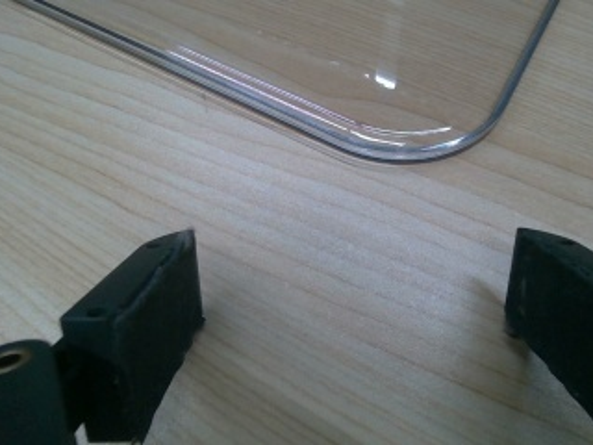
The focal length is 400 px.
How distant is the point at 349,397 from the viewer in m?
0.094

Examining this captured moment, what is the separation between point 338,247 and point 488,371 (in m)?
0.049

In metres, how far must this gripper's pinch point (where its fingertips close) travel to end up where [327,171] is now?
0.027

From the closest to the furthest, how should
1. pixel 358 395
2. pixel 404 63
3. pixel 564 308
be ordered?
pixel 564 308 < pixel 358 395 < pixel 404 63

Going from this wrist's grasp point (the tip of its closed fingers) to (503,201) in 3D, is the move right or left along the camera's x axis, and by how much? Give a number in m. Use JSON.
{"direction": "right", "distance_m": 0.047}

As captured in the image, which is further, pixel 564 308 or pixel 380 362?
pixel 380 362

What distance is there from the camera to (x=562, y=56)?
5.75 inches

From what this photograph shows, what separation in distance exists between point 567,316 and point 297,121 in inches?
3.81

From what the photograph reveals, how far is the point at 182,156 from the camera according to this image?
13.1 centimetres

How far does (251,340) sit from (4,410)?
5.9cm

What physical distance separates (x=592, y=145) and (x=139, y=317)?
14.2 cm

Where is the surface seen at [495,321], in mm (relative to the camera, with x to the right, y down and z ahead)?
(51, 26, 101)

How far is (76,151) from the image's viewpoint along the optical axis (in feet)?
0.438

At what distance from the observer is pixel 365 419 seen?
9.2 centimetres

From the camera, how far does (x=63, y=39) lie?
16.1cm

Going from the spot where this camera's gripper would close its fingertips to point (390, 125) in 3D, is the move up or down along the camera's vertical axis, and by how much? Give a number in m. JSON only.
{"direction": "up", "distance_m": 0.039}

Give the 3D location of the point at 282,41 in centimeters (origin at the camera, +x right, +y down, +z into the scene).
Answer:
(-0.5, -6.9, 15.5)

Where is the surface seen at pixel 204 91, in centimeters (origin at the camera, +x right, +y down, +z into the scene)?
(-3.2, -4.6, 14.4)

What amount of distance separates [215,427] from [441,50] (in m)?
0.145

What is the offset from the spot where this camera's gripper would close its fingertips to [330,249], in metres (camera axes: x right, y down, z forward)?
(-0.006, 0.001, 0.001)

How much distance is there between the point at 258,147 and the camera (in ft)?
0.430

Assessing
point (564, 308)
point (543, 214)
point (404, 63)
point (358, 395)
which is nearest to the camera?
point (564, 308)

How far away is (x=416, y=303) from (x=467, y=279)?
0.053ft

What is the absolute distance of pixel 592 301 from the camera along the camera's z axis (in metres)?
0.062

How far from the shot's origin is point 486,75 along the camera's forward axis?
5.61 inches
